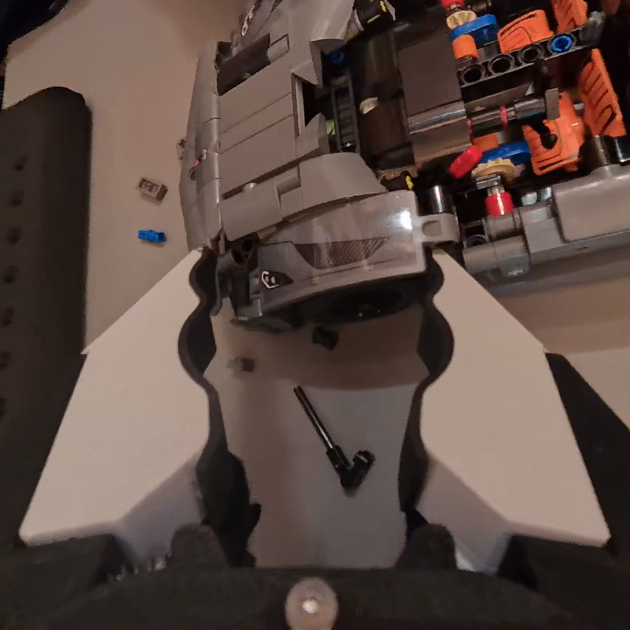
<question>Which has the lower depth value, point (x=324, y=520) or point (x=181, y=69)?</question>
<answer>point (x=324, y=520)</answer>
<question>distance from camera to point (x=463, y=547)? Measure in inches.</question>
<answer>2.7 inches</answer>
<question>Am I right that point (x=358, y=87) is closer to the camera than point (x=190, y=431), or not? Answer yes or no.</question>
<answer>no</answer>
<question>Need depth of point (x=260, y=75) from the camera. Measure in inches.</question>
<answer>5.8 inches</answer>
<question>Checking: how far is point (x=341, y=57) from my camera right now? Measure in inches.</question>
<answer>5.7 inches</answer>
<question>Point (x=341, y=57) to point (x=358, y=87), how far? Measure in inches.</question>
<answer>0.6 inches</answer>
